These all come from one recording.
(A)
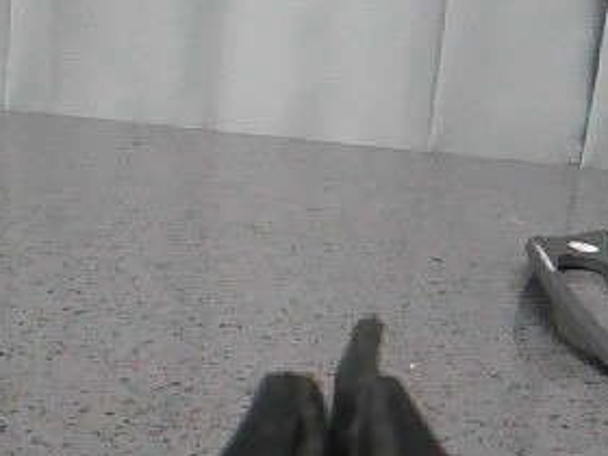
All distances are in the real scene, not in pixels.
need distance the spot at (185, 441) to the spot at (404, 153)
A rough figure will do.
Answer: 46 centimetres
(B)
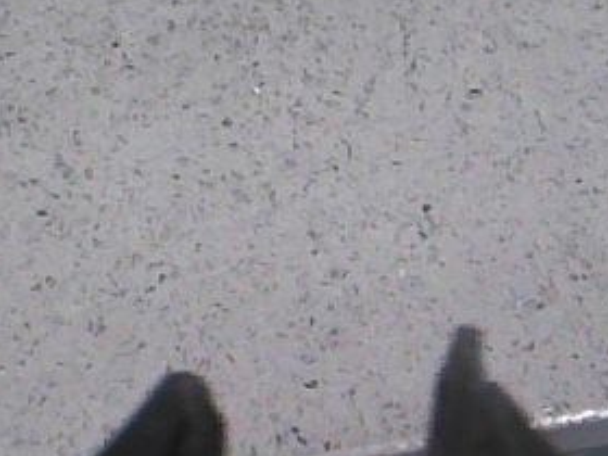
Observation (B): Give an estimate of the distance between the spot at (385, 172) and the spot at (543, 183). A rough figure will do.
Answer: About 4 centimetres apart.
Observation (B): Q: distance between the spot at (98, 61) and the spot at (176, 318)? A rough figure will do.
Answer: approx 8 centimetres
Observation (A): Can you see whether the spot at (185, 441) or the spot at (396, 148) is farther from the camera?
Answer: The farther one is the spot at (396, 148).
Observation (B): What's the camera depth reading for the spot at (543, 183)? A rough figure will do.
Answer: Roughly 30 centimetres from the viewpoint.
